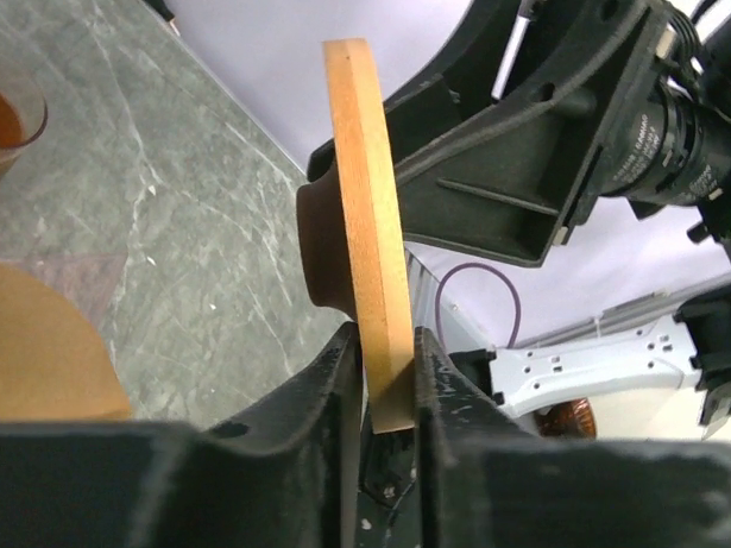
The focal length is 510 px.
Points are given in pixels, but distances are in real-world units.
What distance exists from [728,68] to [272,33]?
0.545m

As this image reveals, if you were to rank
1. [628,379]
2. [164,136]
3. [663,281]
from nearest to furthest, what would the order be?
[628,379]
[164,136]
[663,281]

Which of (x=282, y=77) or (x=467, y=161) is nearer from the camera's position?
(x=467, y=161)

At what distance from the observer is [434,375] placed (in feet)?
0.332

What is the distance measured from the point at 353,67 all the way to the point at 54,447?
0.355 ft

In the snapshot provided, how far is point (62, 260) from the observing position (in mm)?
406

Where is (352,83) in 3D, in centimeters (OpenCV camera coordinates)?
(-0.3, -4.4, 12.1)

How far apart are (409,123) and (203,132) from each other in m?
0.425

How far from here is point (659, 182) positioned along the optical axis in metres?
0.226

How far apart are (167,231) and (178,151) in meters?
0.099

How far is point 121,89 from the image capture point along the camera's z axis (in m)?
0.517

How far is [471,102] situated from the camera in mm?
221

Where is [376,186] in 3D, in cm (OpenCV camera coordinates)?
(0.3, -1.9, 11.4)

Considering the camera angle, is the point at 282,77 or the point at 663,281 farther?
the point at 663,281

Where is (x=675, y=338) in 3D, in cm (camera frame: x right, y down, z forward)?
(29.5, 6.1, 45.9)

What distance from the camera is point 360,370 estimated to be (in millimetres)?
118

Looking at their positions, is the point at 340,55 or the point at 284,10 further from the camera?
the point at 284,10

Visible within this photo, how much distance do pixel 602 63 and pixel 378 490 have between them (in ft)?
1.595

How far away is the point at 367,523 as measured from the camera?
52.0 centimetres

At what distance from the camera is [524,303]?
841mm

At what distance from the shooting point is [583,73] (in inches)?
6.38

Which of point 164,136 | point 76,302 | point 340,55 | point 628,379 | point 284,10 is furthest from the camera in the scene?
point 284,10

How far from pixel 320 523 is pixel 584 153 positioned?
157mm
